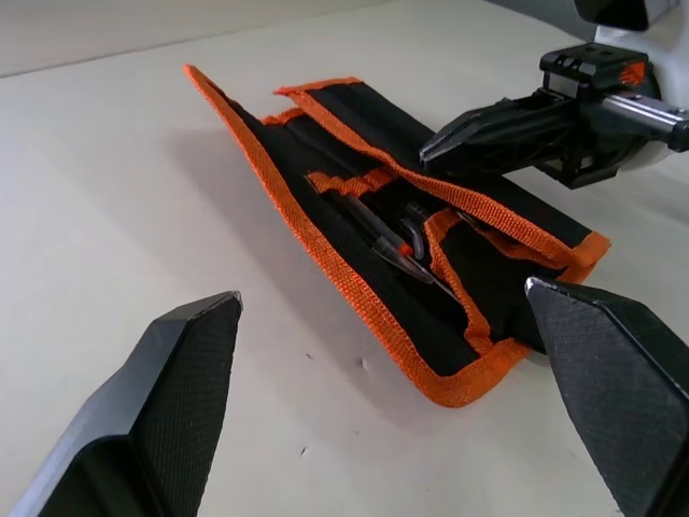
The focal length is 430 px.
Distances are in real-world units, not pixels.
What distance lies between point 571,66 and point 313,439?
0.185 meters

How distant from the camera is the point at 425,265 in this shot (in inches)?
6.41

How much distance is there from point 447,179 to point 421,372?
0.098 m

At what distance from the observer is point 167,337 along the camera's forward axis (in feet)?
0.227

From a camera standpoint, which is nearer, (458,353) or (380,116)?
(458,353)

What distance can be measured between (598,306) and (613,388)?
0.56 inches

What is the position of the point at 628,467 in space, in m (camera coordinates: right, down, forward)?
(0.045, 0.033, 0.066)

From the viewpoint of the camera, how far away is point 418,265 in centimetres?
16.1

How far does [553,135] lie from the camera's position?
7.56 inches

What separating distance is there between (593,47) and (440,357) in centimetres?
16.2

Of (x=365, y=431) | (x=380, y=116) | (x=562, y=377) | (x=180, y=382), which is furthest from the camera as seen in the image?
(x=380, y=116)

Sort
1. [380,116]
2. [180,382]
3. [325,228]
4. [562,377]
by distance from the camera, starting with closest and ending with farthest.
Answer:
1. [180,382]
2. [562,377]
3. [325,228]
4. [380,116]

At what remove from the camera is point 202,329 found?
76 mm

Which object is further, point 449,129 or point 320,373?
point 449,129

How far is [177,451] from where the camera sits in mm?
65

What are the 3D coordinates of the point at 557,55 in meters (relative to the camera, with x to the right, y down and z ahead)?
(0.098, -0.093, 0.192)

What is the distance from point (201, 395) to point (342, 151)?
14.5cm

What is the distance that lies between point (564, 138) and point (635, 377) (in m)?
0.160

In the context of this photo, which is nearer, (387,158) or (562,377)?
(562,377)

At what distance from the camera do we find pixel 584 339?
3.08 inches

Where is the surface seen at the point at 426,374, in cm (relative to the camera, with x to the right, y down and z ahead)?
(2.5, 3.5, 12.8)

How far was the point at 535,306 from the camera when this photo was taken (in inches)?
3.86

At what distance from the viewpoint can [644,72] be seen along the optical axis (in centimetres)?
18.2
